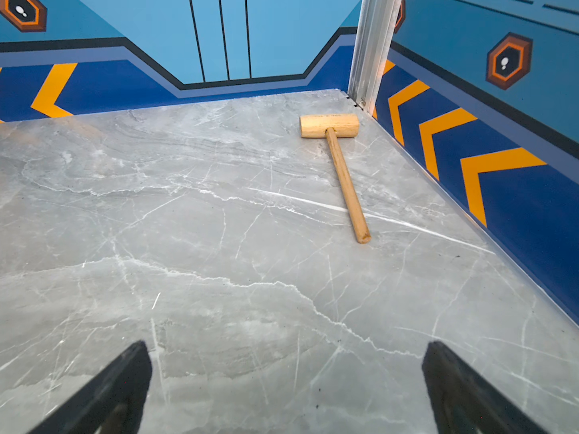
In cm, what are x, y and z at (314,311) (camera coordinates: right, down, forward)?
(1.8, 6.3, 19.6)

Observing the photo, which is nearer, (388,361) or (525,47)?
(388,361)

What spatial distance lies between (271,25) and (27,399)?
0.442 meters

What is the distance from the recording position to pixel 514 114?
0.857 ft

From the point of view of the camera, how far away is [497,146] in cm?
28.4

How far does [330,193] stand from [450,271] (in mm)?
124

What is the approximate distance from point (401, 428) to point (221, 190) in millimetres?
223

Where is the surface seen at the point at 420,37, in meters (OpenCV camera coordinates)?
(0.177, -0.227, 0.350)

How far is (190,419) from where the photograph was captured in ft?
0.507

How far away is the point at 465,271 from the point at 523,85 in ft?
0.586

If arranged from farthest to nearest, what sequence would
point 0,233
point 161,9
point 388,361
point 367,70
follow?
1. point 367,70
2. point 161,9
3. point 0,233
4. point 388,361

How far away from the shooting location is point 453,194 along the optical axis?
35.1cm

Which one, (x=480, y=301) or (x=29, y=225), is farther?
(x=29, y=225)

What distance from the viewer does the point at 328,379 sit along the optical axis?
6.67 inches

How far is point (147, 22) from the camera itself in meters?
0.339

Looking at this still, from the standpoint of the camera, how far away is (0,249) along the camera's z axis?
219 mm

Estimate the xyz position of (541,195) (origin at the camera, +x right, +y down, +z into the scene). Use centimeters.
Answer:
(24.0, -2.0, 25.4)

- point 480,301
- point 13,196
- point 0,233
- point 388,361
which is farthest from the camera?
point 13,196

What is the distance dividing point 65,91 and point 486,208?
56.1 centimetres

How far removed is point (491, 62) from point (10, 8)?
0.534 m

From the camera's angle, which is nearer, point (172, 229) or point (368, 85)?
point (172, 229)

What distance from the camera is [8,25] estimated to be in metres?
0.305

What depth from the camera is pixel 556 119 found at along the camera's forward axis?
230mm
